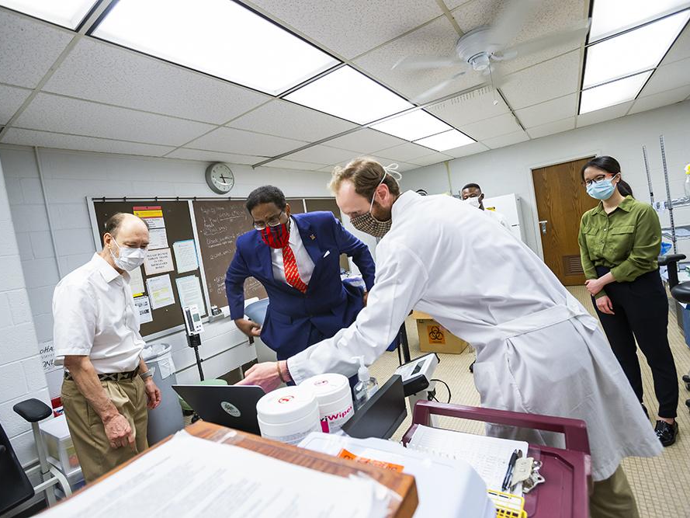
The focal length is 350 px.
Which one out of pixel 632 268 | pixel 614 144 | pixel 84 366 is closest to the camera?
pixel 84 366

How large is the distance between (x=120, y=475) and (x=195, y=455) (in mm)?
81

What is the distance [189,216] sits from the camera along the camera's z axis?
347cm

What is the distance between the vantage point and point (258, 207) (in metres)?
1.70

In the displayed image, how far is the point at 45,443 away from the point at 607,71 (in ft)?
16.4

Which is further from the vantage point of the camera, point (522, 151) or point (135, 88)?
point (522, 151)

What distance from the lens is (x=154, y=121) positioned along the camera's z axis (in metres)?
2.42

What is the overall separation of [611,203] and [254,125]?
100 inches

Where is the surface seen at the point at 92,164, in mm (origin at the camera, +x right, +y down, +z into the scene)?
(-2084, -780, 2802)

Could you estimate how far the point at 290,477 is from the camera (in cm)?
36

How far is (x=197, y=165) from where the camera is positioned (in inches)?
143

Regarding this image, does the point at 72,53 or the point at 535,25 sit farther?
the point at 535,25

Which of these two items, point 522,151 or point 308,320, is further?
point 522,151

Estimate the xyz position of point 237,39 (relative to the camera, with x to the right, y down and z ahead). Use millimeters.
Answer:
(-543, -1096, 1728)

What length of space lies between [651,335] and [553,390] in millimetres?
1408

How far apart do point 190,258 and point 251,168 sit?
144cm

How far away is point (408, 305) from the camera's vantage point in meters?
1.02

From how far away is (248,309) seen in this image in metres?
3.40

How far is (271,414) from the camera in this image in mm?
644

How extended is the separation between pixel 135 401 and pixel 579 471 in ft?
6.14

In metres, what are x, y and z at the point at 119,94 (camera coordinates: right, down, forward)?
(-1.30, -0.95, 1.97)

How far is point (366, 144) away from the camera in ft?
13.2

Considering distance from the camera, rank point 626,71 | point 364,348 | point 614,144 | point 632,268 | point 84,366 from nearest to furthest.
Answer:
point 364,348
point 84,366
point 632,268
point 626,71
point 614,144
